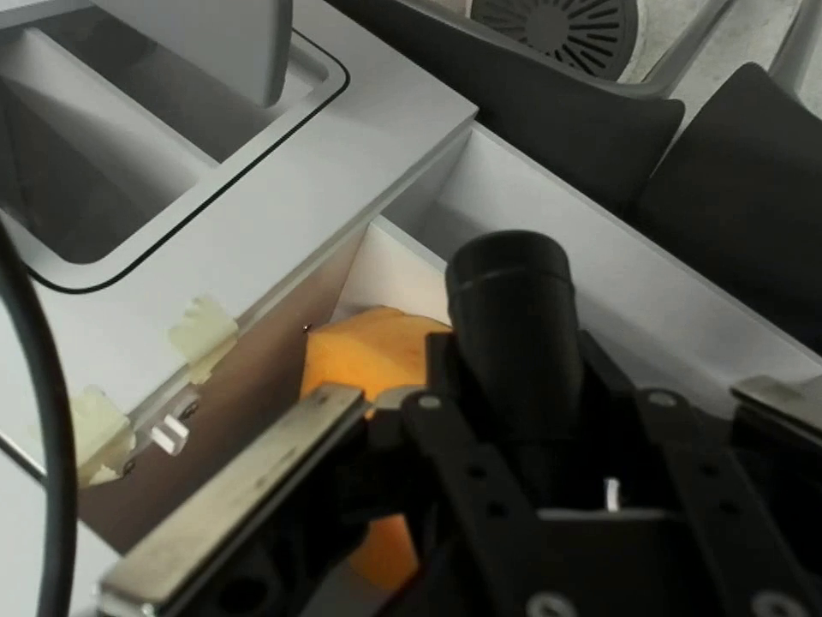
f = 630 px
> Would the black bottle go between two walls 0.6 inches apart? Return a boolean.
False
> Guess how far the black bottle is from the lens. [inches]
Around 5.7 inches
